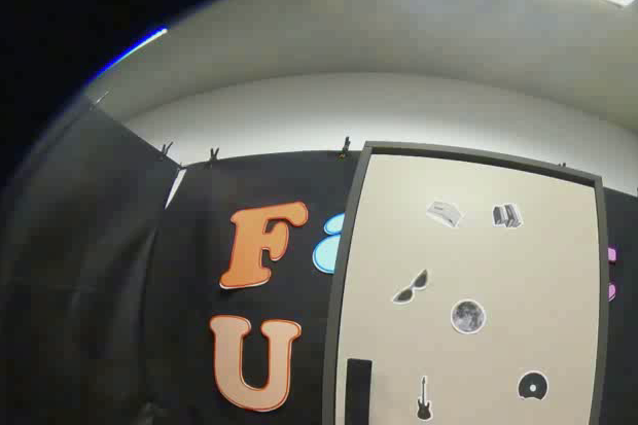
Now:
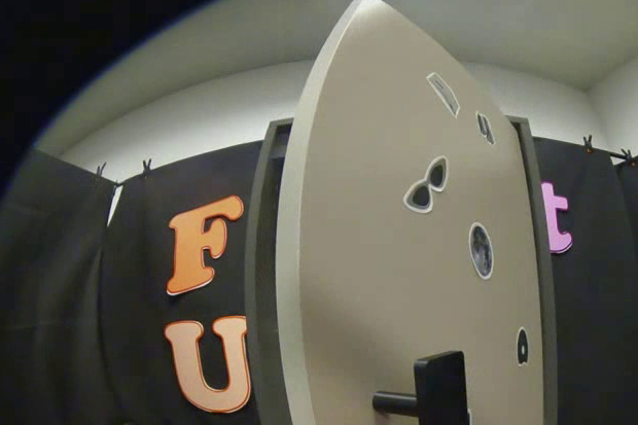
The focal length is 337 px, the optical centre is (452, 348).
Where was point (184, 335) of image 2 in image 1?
[230, 330]
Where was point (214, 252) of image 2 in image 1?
[273, 254]
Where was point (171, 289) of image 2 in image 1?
[224, 282]
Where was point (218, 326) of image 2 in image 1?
[267, 327]
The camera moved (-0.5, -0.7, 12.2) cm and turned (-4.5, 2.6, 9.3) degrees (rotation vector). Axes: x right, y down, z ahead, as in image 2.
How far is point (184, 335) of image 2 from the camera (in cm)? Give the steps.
In image 1: (230, 330)
Lens distortion: too large to triangulate
Depth by eye ≈ 65.9 cm
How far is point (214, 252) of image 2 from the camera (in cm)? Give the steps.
In image 1: (273, 254)
Lens distortion: too large to triangulate
Depth by eye ≈ 66.1 cm
